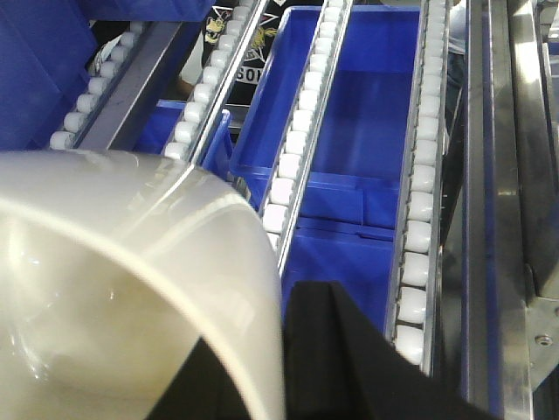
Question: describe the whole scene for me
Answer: Blue plastic surfaces that look like bins sit behind several tracks of white rollers, with a metal rail on the right. A large, smooth white rounded object very close to the camera blocks much of the lower left. A dark blurry shape is at the bottom center.

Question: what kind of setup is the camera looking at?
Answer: It looks like a storage or flow rack with metal rails and roller tracks.

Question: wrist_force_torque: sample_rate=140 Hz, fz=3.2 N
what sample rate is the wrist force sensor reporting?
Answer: The wrist force sensor reports a sample rate of 140 Hz.

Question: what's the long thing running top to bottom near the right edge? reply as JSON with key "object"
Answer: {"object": "metal rail"}

Question: Checking: how far is the spot at (77,70) from the point at pixel (131,263) (millimeters)? Reply in plain English.
Answer: Taking depth into account, the spot at (77,70) and the point at pixel (131,263) are 633 millimeters apart.

